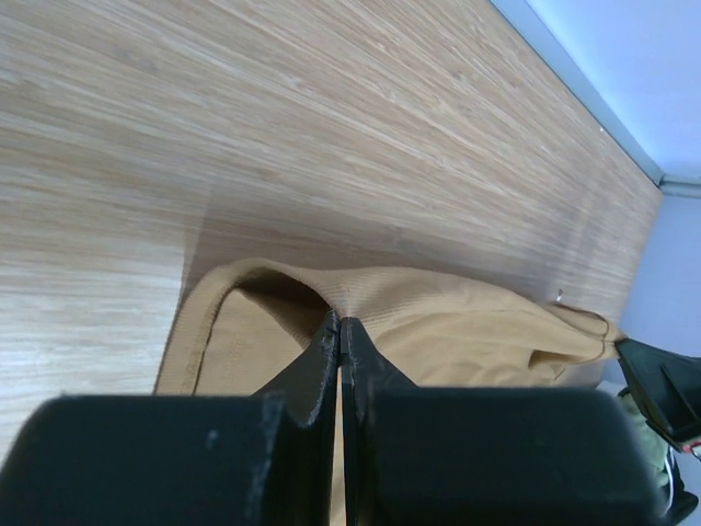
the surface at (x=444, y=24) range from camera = 25 centimeters
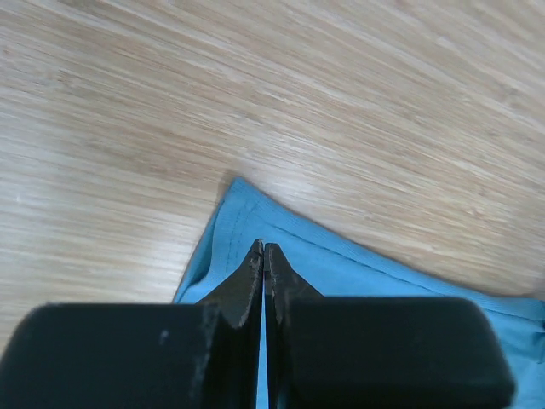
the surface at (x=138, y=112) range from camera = 16 centimeters
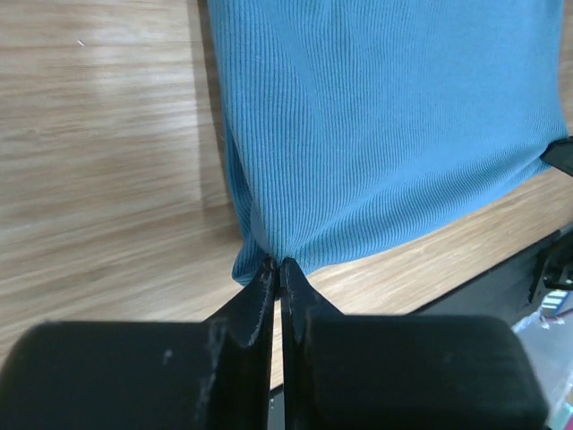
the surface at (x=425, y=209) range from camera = 19 centimeters
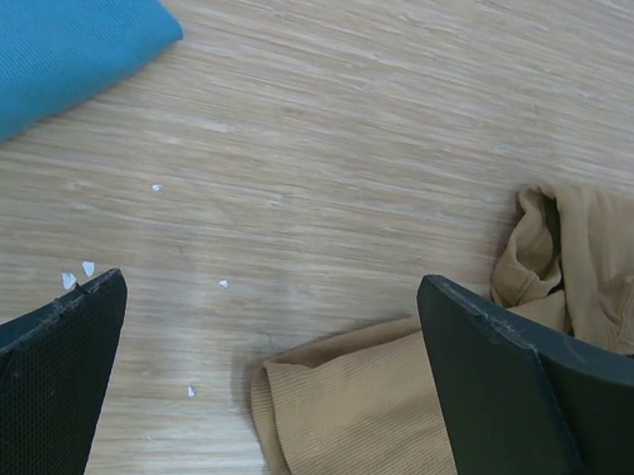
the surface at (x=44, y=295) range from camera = 22 centimeters
